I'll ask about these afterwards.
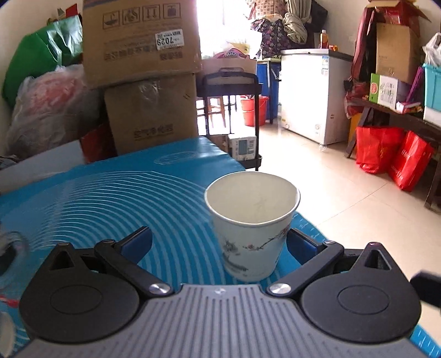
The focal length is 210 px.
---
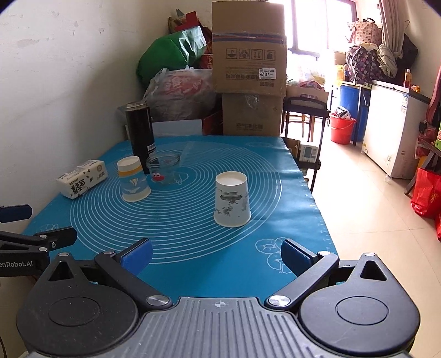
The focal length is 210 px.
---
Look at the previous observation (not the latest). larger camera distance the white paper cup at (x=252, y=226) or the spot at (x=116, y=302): white paper cup at (x=252, y=226)
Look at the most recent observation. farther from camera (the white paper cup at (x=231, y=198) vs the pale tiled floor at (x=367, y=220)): pale tiled floor
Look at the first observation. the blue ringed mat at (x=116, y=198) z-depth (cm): 28.9
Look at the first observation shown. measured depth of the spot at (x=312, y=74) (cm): 141.7
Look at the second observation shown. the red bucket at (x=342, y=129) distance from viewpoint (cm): 191.0
